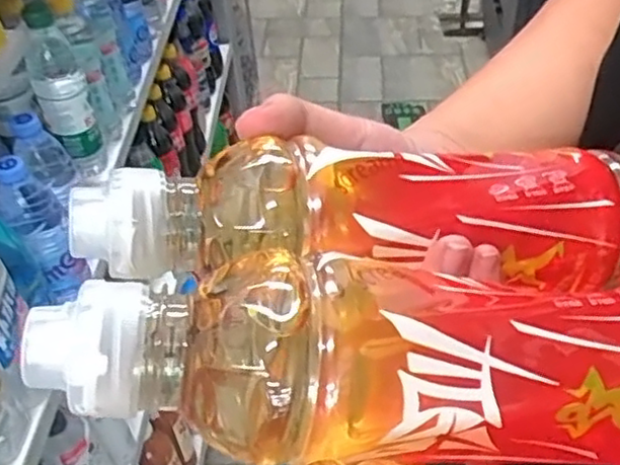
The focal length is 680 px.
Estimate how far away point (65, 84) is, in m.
0.83
